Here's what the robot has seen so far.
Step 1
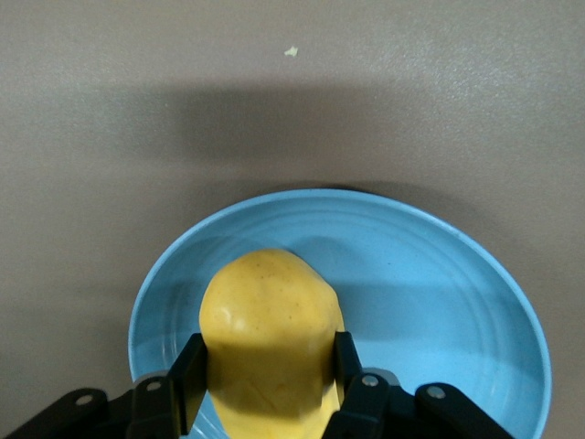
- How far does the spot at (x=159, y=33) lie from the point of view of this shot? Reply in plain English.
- It's about 15.6 cm away.
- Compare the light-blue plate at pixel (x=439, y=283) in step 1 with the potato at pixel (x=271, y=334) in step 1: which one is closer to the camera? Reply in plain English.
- The potato is nearer.
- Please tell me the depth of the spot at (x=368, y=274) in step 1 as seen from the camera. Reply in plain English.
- It's roughly 16.8 cm from the lens.
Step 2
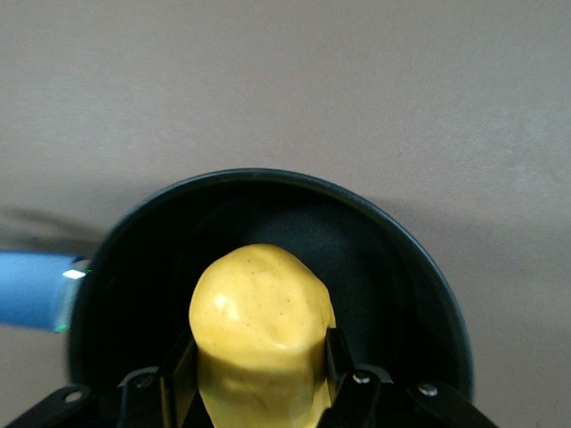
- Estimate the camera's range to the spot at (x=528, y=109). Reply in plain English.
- Looks like 20.3 cm.
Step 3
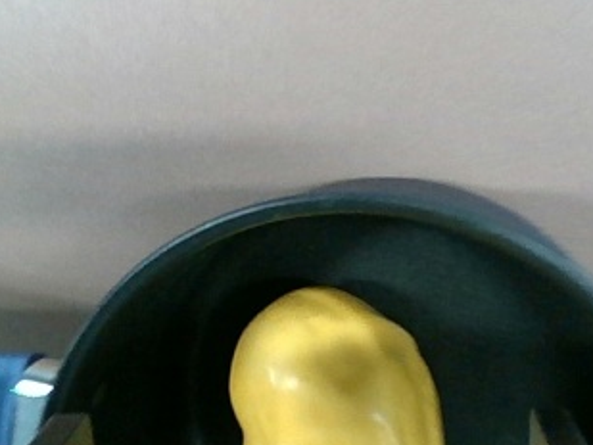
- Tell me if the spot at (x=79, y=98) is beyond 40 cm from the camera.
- No
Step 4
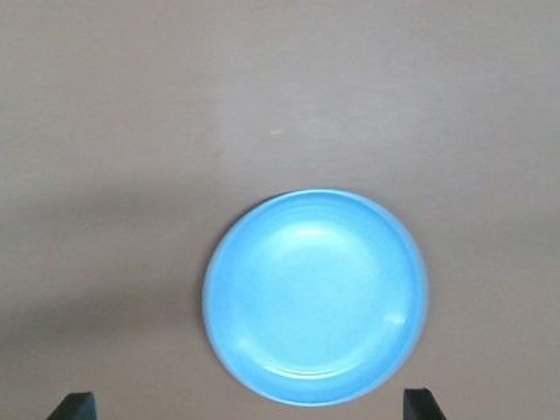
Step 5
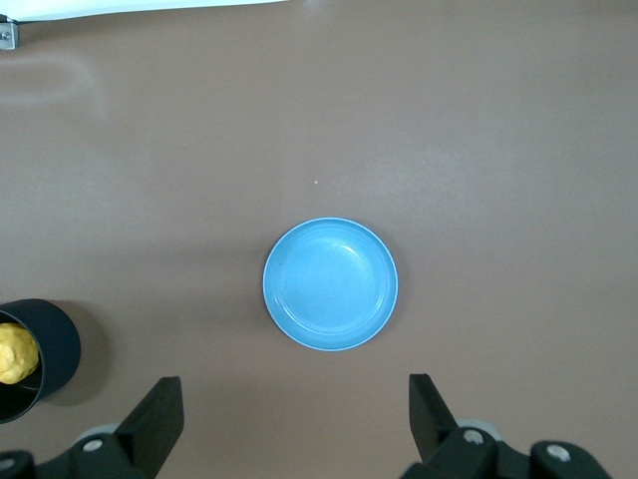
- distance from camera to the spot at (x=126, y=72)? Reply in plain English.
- Around 59.2 cm.
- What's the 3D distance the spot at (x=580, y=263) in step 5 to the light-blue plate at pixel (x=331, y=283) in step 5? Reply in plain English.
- About 36.9 cm apart.
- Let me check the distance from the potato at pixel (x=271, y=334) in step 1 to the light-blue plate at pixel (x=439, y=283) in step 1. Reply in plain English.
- About 8.2 cm, straight-line.
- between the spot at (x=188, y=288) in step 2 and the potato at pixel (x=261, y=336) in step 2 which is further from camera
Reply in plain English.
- The spot at (x=188, y=288) in step 2 is more distant.
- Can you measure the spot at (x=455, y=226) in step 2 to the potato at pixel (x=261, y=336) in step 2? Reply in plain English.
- About 14.3 cm.
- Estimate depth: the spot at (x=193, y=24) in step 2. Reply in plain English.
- About 22.2 cm from the camera.
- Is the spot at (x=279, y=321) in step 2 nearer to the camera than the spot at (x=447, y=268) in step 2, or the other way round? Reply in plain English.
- Closer: the spot at (x=279, y=321) in step 2
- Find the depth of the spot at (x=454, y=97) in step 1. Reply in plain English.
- Maybe 14.7 cm.
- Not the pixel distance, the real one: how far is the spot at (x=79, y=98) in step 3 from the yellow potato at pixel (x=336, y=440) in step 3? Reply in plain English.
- 15.4 cm or so.
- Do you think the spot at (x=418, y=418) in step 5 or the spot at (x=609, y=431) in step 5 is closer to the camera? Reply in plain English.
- The spot at (x=418, y=418) in step 5 is nearer.
